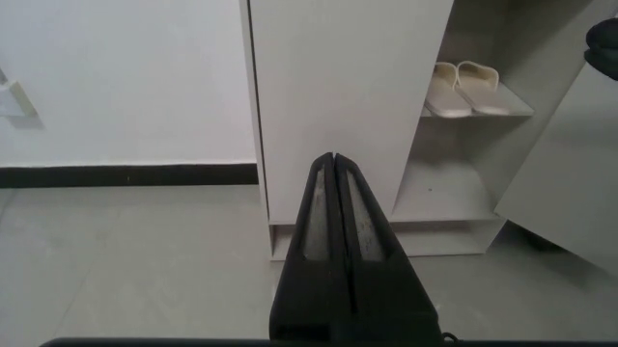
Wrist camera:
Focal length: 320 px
Question: Does the camera see the spot at (568,67) from a shorter distance than the spot at (524,280)?
Answer: yep

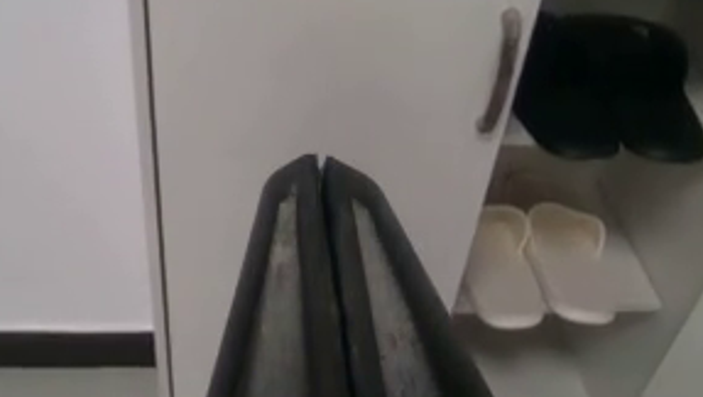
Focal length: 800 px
Question: Does the camera see the spot at (510,207) from a shorter distance than the spot at (660,77)?
Answer: nope

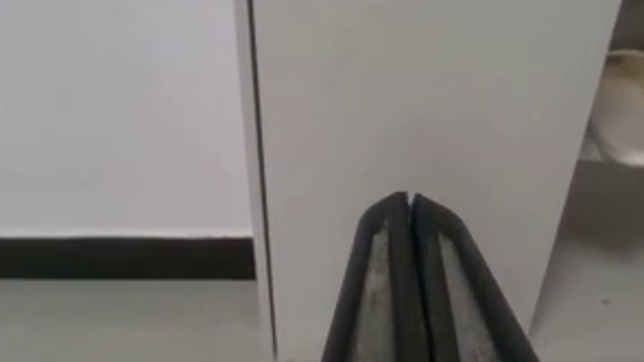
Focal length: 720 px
Question: Does the camera see the spot at (136,251) from a shorter distance than the spot at (525,171)?
Answer: nope

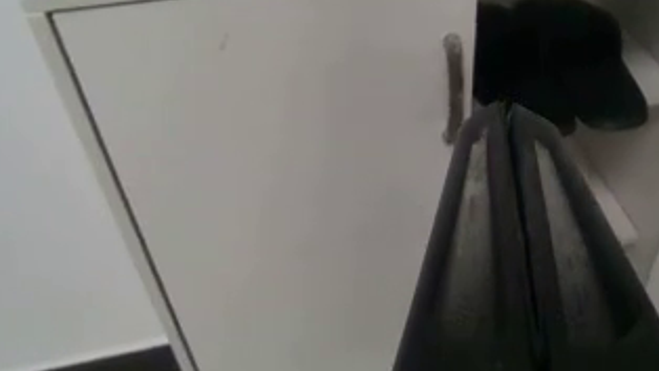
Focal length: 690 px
Question: Does the camera see the spot at (171,269) from a shorter distance than the spot at (278,1)?
Answer: nope

